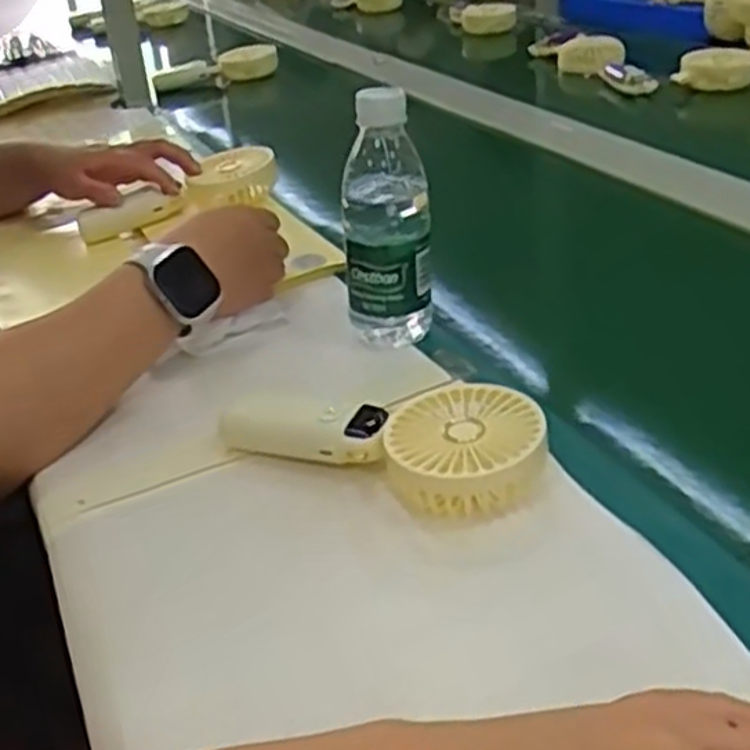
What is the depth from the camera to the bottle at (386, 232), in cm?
65.7
